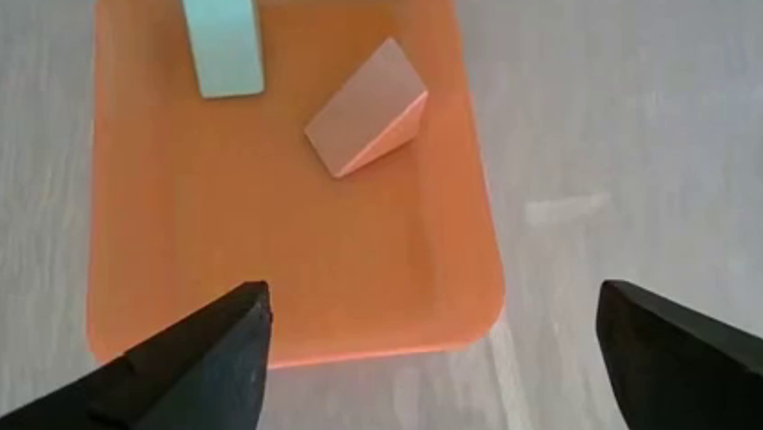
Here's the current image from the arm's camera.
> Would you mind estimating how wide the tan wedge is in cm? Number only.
3.8
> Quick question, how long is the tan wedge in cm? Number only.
5.4
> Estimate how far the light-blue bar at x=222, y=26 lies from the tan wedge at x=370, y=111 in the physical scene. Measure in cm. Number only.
7.4
